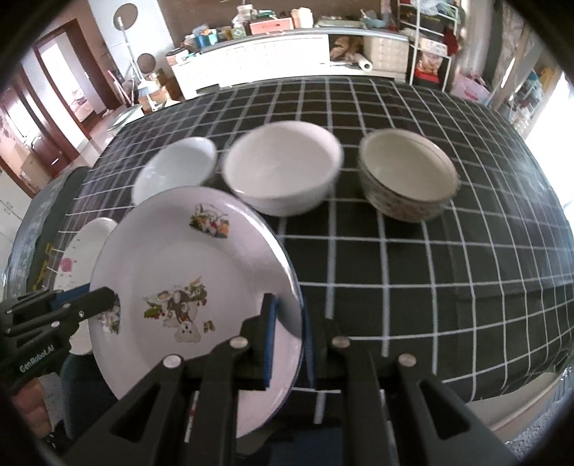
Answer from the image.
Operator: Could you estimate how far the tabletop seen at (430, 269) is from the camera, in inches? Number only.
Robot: 7.2
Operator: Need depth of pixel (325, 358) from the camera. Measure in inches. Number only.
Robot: 2.8
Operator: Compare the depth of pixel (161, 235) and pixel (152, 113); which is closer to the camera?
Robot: pixel (161, 235)
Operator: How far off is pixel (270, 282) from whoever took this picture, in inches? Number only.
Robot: 4.9
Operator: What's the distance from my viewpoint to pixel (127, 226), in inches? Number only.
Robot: 5.7
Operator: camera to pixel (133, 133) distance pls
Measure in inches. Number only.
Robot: 16.5
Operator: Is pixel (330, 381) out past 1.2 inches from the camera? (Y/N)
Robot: Y
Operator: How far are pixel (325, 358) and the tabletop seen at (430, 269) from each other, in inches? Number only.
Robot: 6.6
